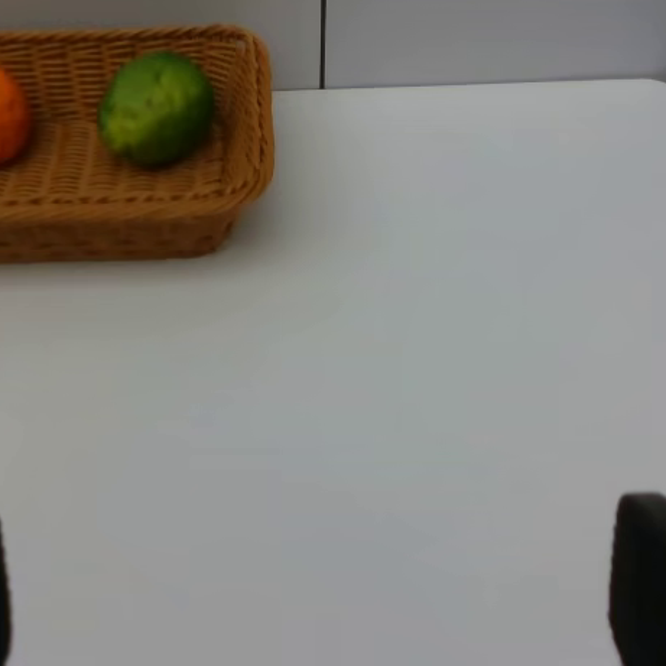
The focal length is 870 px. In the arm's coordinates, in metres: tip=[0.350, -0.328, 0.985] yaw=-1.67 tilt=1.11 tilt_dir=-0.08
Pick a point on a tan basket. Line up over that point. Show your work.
Tan basket: pixel (38, 210)
Spot straight below the gripper: below the picture
Error right in the picture: about -0.144 m
Error up in the picture: about 0.309 m
Picture right, in the arm's axes = (cos(yaw), sin(yaw)) = (cos(-1.67), sin(-1.67)) = (-0.099, -0.995)
Picture up, in the arm's axes = (-sin(yaw), cos(yaw)) = (0.995, -0.099)
Move = error right * picture right + error up * picture up = -0.144 * (-0.099, -0.995) + 0.309 * (0.995, -0.099) = (0.322, 0.113) m
Target = tip + move = (0.350, -0.328) + (0.322, 0.113) = (0.672, -0.215) m
Length of the move = sqrt(0.322^2 + 0.113^2) = 0.341 m
Lined up to begin with (within 0.02 m)? 0.341 >= 0.02, so no
